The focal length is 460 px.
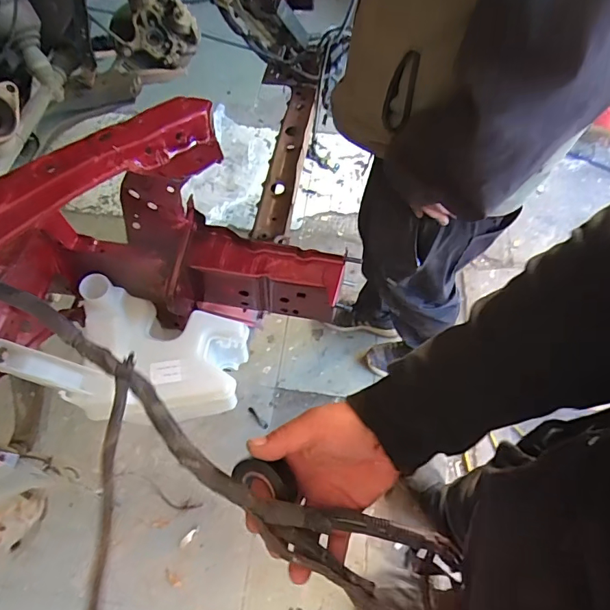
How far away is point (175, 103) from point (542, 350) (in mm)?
423

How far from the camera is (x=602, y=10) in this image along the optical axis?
402mm

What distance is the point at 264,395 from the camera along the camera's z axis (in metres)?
1.436

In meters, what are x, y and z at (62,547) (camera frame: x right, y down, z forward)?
(-0.649, 0.649, 1.240)

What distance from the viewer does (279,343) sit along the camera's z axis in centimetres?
152.8

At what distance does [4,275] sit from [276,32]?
93.2 cm

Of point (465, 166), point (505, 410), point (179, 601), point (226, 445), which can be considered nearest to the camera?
point (505, 410)

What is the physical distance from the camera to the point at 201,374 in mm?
611

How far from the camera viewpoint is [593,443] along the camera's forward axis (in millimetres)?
367

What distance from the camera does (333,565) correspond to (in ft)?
1.326

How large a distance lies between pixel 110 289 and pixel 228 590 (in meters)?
0.950

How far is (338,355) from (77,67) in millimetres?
1126

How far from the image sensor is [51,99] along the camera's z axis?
120.6 cm

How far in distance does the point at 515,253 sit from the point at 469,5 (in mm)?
1409

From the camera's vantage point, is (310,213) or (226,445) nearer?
(226,445)

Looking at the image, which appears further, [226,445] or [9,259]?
[226,445]

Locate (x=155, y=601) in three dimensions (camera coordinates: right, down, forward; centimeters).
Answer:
(-37.0, 73.5, 115.3)

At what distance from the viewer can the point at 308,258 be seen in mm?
640

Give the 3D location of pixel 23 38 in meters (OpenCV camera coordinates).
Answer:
(-0.694, -0.659, 1.146)

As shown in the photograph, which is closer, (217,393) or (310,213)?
(217,393)

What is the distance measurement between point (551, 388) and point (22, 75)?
4.683 ft

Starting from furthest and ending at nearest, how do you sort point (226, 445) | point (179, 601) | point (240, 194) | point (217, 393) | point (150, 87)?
point (240, 194) → point (150, 87) → point (226, 445) → point (179, 601) → point (217, 393)

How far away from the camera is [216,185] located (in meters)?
1.811
